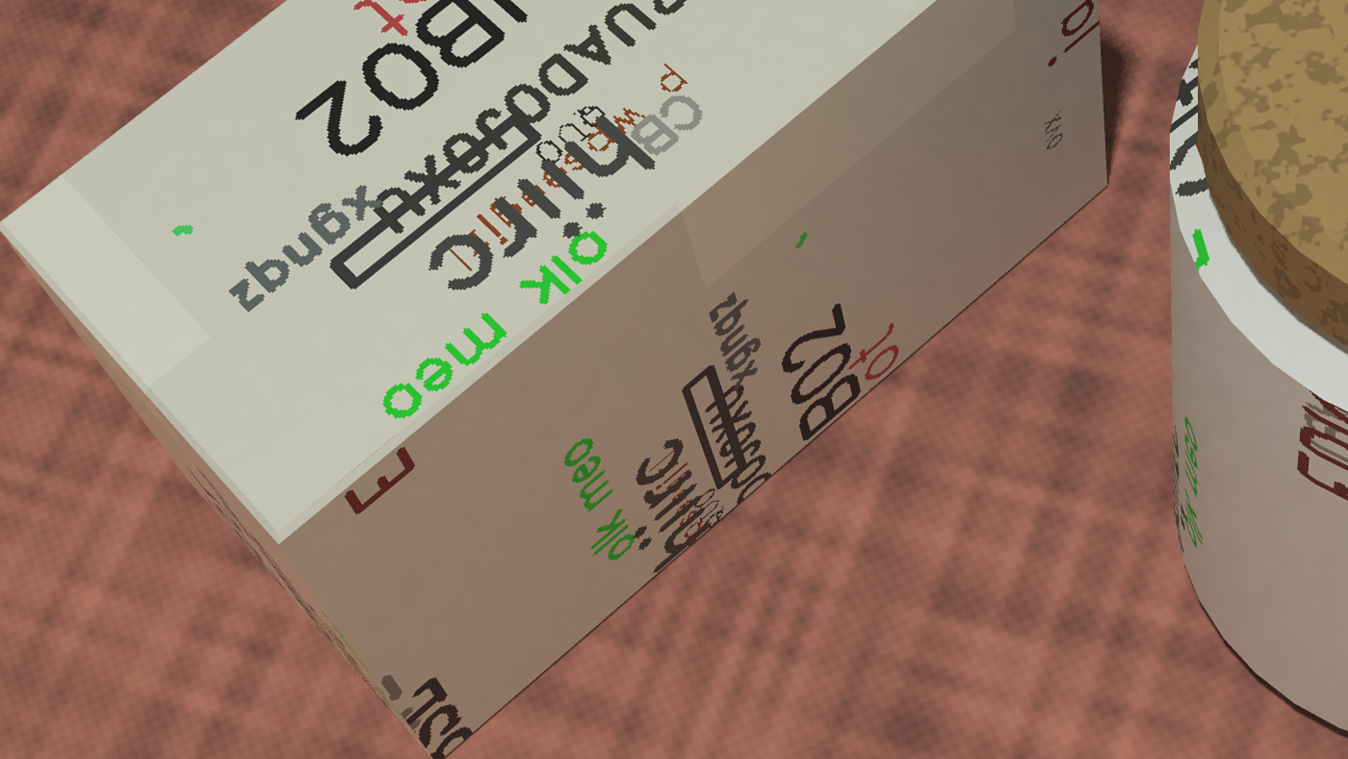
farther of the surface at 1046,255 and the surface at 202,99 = surface at 1046,255
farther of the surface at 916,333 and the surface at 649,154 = surface at 916,333
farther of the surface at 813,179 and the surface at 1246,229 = surface at 813,179
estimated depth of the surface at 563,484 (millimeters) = 319
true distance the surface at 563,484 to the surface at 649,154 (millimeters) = 45
